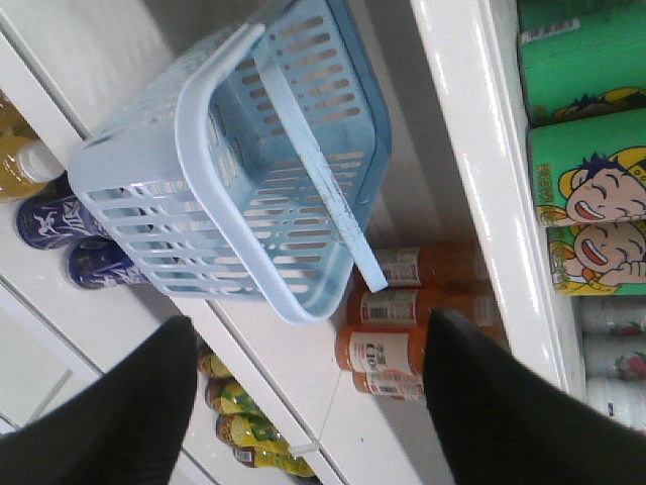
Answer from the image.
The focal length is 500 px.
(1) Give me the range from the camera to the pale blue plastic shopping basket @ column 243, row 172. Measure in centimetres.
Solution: About 54.8 centimetres.
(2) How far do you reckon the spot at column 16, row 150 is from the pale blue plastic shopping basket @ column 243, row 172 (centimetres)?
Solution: Roughly 21.8 centimetres.
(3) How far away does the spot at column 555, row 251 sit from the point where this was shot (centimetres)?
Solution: The spot at column 555, row 251 sits about 36.0 centimetres away.
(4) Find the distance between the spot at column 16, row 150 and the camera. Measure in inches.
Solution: Maybe 18.8 inches.
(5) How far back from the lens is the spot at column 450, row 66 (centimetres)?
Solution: The spot at column 450, row 66 sits about 24.1 centimetres away.
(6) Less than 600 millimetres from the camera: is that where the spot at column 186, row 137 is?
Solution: yes
